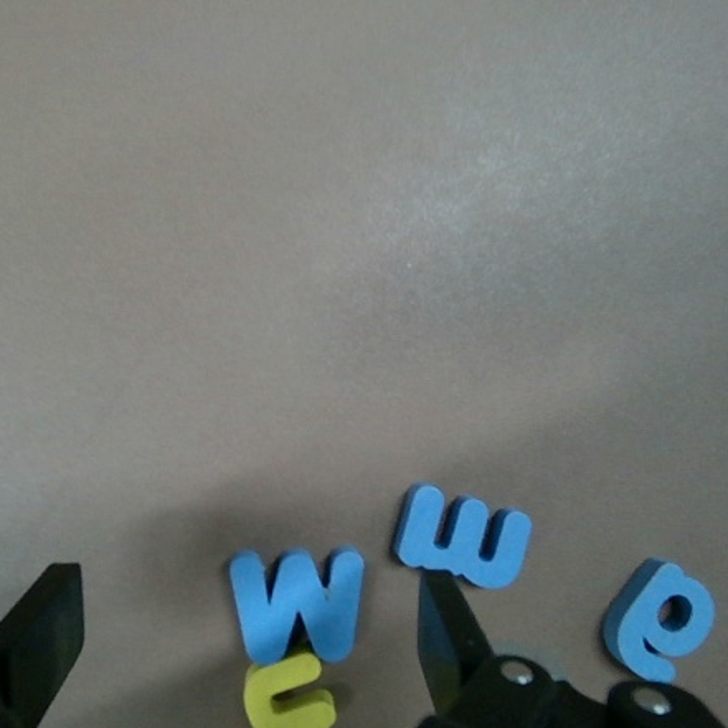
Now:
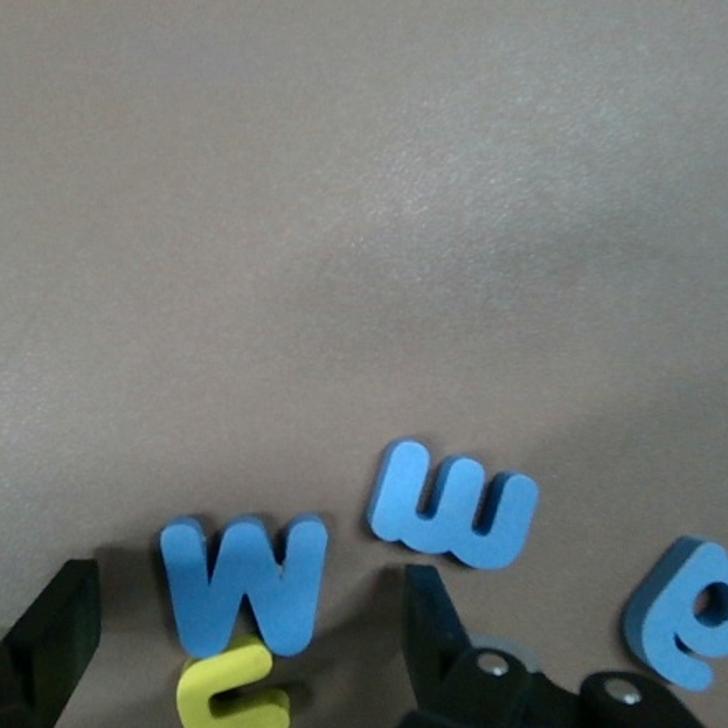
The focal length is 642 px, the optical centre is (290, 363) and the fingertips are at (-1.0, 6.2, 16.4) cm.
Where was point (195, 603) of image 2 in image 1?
[258, 620]
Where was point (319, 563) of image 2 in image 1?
[357, 586]
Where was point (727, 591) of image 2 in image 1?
[684, 602]
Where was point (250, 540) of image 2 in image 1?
[301, 568]
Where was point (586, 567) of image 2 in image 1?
[571, 584]
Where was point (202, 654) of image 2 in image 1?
[264, 662]
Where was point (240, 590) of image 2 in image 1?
[294, 609]
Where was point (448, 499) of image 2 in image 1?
[459, 531]
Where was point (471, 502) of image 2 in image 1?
[478, 534]
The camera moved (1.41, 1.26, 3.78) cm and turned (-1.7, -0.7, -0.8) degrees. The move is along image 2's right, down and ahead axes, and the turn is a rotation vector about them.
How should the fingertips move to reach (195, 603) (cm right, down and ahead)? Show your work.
In image 1: (258, 620)
Lens distortion: small
Without the rotation = (258, 620) rotated by (1.7, 0.7, 0.8) degrees = (263, 598)
Disparity in x = 263 − 195 = 68 px
Pixels from centre = 263 − 290 = -27 px
Depth = (focal length × move right − pixels from centre × move ahead) ÷ disparity = (642 × 1.41 − (-27) × 3.78) ÷ 68 = (905.22 − (-102.06)) ÷ 68 = 1007.28 ÷ 68 = 14.8 cm
Right of the camera = (x − centre x) × depth ÷ focal length = (195 − 290) × 14.8 ÷ 642 = -2.2 cm
Down from the camera = (y − centre y) × depth ÷ focal length = (603 − 363) × 14.8 ÷ 642 = 5.5 cm
From the fingertips = (right, down, depth) − fingertips = (-2.2, 5.5, 14.8) − (-1.0, 6.2, 16.4) = (-1.2, -0.7, -1.6) cm
If I closed now, would that point be between the fingertips? yes
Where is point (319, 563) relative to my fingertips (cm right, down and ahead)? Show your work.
In image 1: (357, 586)
Lens distortion: small
Without the rotation = (357, 586) rotated by (1.7, 0.7, 0.8) degrees = (361, 566)
Disparity in x = 361 − 319 = 42 px
Pixels from centre = 361 − 290 = 71 px
Depth = (focal length × move right − pixels from centre × move ahead) ÷ disparity = (642 × 1.41 − 71 × 3.78) ÷ 42 = (905.22 − 268.38) ÷ 42 = 636.84 ÷ 42 = 15.2 cm
Right of the camera = (x − centre x) × depth ÷ focal length = (319 − 290) × 15.2 ÷ 642 = 0.7 cm
Down from the camera = (y − centre y) × depth ÷ focal length = (563 − 363) × 15.2 ÷ 642 = 4.7 cm
From the fingertips = (right, down, depth) − fingertips = (0.7, 4.7, 15.2) − (-1.0, 6.2, 16.4) = (1.7, -1.5, -1.2) cm
If I closed now, would that point be between the fingertips? maybe
